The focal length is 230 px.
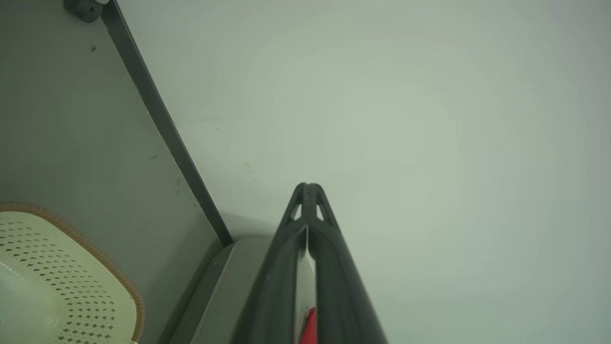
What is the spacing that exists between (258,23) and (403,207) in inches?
22.91

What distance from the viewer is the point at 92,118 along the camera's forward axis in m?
0.47

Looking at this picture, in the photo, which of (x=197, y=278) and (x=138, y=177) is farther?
(x=197, y=278)

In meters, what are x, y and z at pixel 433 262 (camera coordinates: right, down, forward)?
(0.426, 0.268, 0.769)

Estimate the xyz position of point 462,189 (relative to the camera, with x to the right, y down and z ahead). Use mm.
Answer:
(416, 19, 610)

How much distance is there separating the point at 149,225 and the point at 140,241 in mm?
46

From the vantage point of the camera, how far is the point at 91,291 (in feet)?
1.09

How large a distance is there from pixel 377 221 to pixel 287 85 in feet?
1.52

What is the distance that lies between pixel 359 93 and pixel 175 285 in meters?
0.71

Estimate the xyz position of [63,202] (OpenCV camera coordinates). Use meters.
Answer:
(-0.444, 0.036, 0.402)

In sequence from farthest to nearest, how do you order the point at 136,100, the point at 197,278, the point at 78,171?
the point at 197,278
the point at 136,100
the point at 78,171

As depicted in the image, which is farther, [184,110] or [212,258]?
[212,258]

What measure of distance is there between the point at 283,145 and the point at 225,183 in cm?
21.8

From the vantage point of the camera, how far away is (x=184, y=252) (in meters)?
0.70

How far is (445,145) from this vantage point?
1.811 feet

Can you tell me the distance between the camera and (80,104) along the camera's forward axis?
44.6cm

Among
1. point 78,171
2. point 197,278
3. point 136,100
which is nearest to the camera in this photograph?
point 78,171

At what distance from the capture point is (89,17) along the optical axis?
42.2cm

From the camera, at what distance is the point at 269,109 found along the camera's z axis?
0.55 m

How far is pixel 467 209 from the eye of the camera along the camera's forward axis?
0.64 meters

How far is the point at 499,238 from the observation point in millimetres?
647

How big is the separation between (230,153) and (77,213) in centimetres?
33.7

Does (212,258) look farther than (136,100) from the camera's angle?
Yes
